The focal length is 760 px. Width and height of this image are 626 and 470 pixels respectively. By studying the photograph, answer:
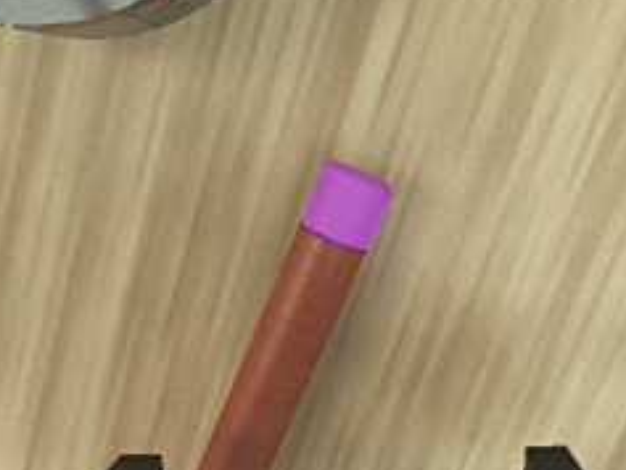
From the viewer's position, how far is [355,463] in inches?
6.61

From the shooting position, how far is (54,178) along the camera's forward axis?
0.535 feet

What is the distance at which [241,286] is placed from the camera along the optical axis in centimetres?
16.3

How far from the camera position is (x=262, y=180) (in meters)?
0.159

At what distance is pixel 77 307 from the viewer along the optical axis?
167 millimetres

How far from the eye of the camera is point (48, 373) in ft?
0.559

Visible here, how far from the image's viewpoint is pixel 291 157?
15.8 cm

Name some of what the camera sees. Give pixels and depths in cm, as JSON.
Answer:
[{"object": "marker", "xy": [286, 347], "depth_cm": 14.9}]
